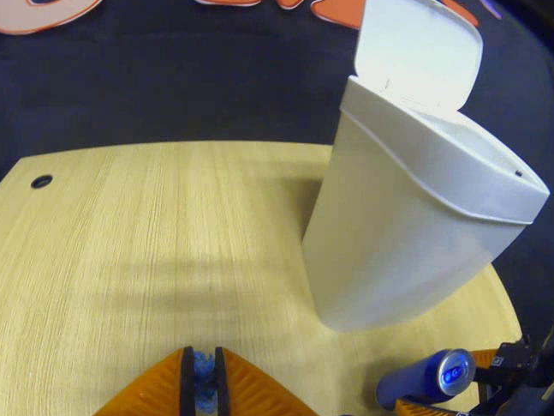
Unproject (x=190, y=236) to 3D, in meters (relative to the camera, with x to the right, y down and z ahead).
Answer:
(-0.090, 0.033, 0.274)

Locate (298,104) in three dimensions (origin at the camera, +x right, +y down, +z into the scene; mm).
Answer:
(53, -228, 505)

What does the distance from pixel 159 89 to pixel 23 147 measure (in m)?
0.284

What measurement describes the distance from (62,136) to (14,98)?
0.134m

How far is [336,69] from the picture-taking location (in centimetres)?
48.3

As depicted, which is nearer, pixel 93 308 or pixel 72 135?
pixel 93 308

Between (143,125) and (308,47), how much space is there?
1.145ft

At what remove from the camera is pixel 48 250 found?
0.211 metres

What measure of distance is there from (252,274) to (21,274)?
24.3 cm

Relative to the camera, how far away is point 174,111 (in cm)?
43.4

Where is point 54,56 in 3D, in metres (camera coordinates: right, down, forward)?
(-0.328, -0.311, 0.274)

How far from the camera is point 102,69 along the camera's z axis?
0.333 metres

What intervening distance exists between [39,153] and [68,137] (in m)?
0.067

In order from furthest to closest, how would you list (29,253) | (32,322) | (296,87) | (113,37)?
1. (296,87)
2. (113,37)
3. (29,253)
4. (32,322)

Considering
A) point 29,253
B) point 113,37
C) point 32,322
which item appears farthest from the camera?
point 113,37

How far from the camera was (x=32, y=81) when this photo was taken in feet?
0.906

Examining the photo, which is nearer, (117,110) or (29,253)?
(29,253)

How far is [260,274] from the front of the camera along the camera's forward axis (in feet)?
0.837

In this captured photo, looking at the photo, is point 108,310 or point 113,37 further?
point 113,37

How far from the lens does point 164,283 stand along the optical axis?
0.222 metres

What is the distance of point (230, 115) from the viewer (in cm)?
47.1

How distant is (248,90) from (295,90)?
94 millimetres

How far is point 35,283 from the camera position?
0.582 ft
